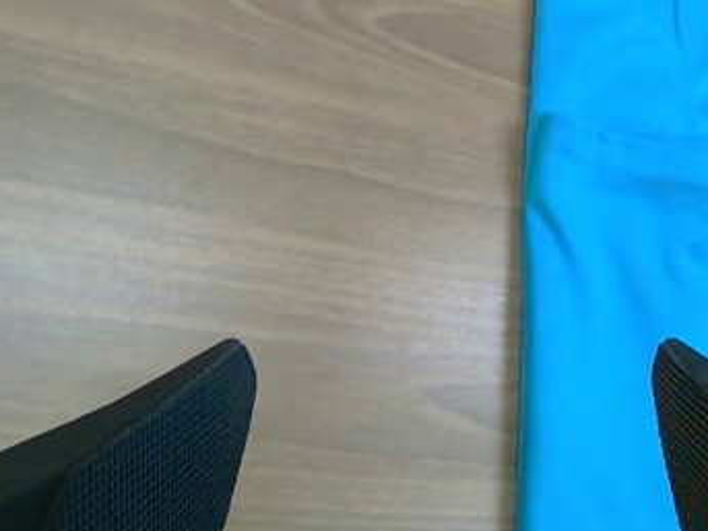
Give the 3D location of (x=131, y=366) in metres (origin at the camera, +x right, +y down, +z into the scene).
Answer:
(-0.075, 0.035, 0.293)

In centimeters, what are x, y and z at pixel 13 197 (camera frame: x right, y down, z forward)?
(-11.2, -2.3, 29.0)

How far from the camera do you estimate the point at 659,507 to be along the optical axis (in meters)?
0.325

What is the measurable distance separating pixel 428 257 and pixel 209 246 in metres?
0.083

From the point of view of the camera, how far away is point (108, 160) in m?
0.298

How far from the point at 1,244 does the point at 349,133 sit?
0.127 m

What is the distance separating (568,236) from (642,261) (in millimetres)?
37

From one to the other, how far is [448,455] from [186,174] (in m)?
0.144

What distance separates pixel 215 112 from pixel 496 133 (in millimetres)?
112

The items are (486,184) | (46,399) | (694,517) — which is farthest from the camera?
(486,184)

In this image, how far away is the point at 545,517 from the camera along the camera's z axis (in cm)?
31.3

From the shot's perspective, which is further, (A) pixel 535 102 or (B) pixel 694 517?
(A) pixel 535 102

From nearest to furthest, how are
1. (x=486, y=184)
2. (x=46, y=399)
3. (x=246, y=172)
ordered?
(x=46, y=399) → (x=246, y=172) → (x=486, y=184)

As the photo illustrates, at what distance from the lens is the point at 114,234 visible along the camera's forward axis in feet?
0.971

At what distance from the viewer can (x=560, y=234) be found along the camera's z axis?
32.5cm

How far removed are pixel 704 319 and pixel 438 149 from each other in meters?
0.137

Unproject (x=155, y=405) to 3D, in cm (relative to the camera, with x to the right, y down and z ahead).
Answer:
(-2.6, 1.9, 11.6)

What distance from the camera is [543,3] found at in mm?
339

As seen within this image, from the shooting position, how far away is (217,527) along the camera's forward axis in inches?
5.41

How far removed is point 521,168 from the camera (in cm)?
33.4

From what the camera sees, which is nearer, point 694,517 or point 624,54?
point 694,517

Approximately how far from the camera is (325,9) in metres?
0.322

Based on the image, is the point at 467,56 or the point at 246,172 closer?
the point at 246,172
